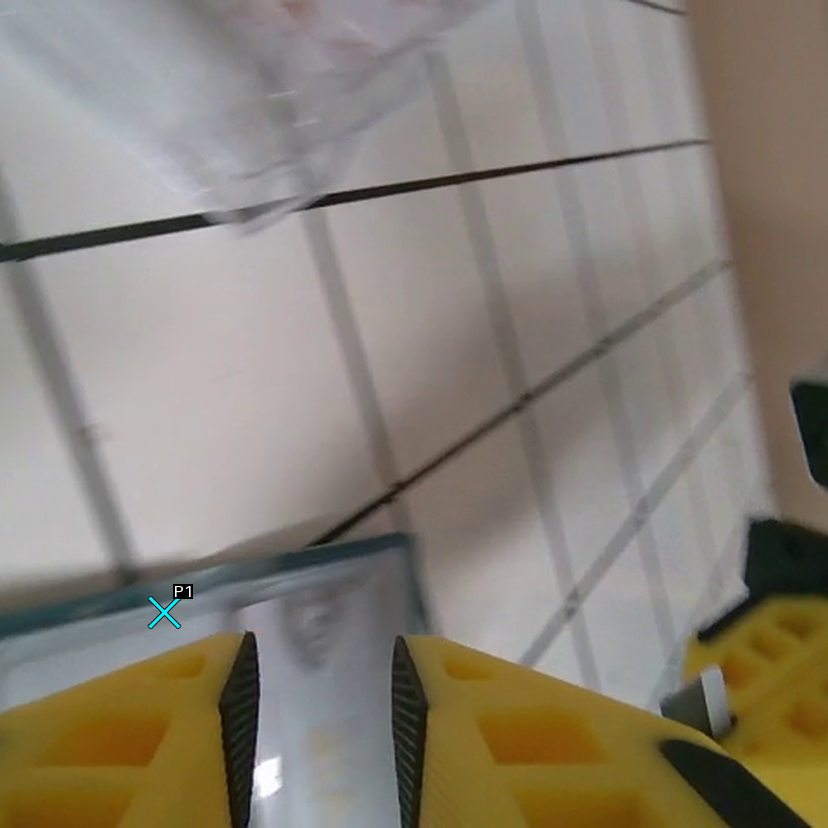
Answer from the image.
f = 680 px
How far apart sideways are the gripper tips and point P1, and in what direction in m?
left 0.039m
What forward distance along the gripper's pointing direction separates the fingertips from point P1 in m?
0.059m
